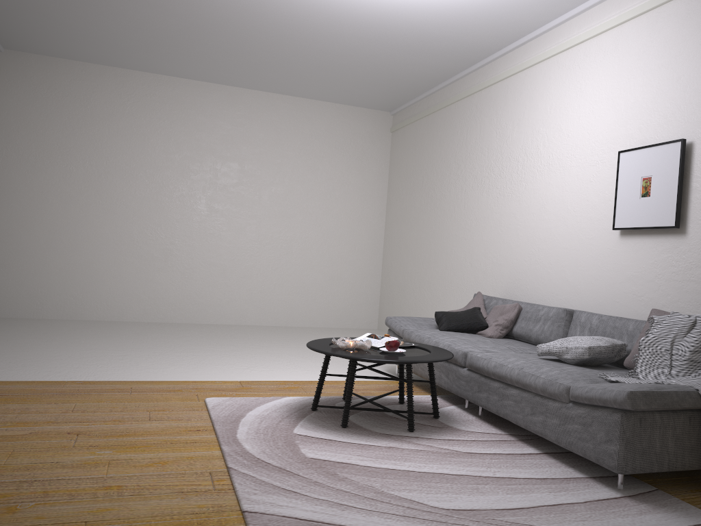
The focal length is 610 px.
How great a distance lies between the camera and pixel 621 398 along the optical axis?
2.74 m

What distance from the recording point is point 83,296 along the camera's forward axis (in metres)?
7.62

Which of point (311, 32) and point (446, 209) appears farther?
point (446, 209)

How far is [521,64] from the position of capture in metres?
5.78

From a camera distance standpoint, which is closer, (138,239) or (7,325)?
(7,325)

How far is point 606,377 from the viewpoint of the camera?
3277mm

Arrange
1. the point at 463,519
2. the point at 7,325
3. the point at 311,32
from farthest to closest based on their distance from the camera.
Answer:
the point at 7,325 → the point at 311,32 → the point at 463,519

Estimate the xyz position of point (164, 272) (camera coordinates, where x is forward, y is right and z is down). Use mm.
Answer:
(7942, -2752, 112)

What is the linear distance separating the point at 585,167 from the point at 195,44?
4342 mm

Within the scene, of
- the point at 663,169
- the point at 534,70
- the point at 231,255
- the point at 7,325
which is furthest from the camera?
the point at 231,255

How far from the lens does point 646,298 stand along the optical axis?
416cm

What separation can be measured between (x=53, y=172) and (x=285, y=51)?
3.32 meters

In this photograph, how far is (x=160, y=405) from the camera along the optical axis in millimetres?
3792

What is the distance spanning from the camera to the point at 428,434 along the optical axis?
3.53 m

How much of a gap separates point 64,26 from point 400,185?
4434 mm

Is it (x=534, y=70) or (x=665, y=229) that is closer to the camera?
(x=665, y=229)

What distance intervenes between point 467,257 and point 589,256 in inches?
77.2

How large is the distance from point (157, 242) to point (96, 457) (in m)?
5.47

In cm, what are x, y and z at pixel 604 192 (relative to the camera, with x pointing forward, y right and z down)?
(462, 175, -55)

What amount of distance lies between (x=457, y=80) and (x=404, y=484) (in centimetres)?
542

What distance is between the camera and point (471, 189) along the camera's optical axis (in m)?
6.59

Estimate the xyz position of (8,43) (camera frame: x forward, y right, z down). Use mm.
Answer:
(7032, -4247, -2552)

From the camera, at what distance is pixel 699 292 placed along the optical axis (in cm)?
376
